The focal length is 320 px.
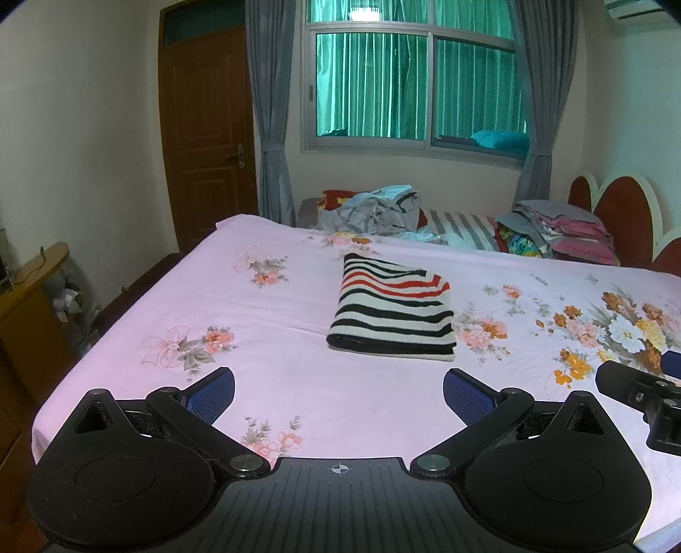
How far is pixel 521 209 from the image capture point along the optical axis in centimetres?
163.7

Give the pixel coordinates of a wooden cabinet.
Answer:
(30,306)

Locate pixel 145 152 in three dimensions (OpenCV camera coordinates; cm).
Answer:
(-159.6, -114.5, 200.6)

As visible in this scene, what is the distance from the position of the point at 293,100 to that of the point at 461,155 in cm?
123.0

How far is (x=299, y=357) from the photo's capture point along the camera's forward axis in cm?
54.6

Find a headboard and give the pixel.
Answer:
(622, 213)

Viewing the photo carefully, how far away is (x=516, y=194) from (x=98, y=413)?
250.7cm

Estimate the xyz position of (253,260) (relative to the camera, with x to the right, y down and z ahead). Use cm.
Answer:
(-23.8, -9.1, 81.2)

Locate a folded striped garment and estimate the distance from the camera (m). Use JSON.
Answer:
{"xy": [392, 317], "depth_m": 0.613}

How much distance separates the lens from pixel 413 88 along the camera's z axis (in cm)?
184.4

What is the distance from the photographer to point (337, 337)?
56.8cm

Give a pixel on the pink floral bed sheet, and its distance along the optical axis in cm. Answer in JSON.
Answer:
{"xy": [264, 366], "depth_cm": 52.3}

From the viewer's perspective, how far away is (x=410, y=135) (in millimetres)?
2032

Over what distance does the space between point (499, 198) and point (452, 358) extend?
1983mm

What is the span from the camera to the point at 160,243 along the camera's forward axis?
2.386 m

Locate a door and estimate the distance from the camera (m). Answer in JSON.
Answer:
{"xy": [204, 141], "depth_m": 1.995}

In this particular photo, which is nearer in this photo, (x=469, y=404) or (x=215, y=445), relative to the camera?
(x=215, y=445)

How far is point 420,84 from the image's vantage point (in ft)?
5.981

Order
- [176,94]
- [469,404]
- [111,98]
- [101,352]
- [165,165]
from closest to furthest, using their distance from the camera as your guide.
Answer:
1. [469,404]
2. [101,352]
3. [111,98]
4. [176,94]
5. [165,165]

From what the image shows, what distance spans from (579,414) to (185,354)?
586 mm

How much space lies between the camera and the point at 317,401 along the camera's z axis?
1.536 feet

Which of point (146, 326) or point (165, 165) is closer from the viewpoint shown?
point (146, 326)
